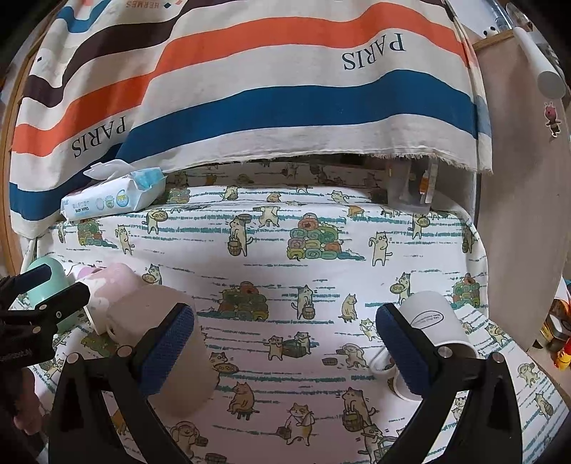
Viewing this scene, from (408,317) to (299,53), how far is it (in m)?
0.381

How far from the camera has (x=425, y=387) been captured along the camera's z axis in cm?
5.4

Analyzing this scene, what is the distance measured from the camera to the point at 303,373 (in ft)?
0.648

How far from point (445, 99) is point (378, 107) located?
3.93 inches

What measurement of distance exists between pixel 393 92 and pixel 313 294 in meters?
0.299

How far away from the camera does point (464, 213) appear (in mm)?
283

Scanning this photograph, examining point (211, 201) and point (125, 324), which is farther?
point (211, 201)

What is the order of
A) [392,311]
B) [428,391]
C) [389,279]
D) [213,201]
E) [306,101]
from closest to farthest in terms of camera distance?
[428,391]
[392,311]
[306,101]
[389,279]
[213,201]

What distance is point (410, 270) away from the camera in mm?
300

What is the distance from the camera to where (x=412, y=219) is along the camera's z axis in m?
0.286

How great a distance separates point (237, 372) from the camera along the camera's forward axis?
7.74 inches

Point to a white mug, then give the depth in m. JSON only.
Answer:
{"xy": [432, 321], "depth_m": 0.159}

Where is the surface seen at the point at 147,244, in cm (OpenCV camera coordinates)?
(-20.6, 0.6, 28.1)

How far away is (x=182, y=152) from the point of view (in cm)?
33.2

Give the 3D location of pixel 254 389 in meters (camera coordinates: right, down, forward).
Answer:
(-0.031, 0.145, 0.176)

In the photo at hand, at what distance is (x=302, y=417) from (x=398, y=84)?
37.6 centimetres

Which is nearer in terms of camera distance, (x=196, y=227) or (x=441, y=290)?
(x=196, y=227)

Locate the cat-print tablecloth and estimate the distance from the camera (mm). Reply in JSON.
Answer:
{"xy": [286, 278], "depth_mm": 299}

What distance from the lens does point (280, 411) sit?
15.1 centimetres
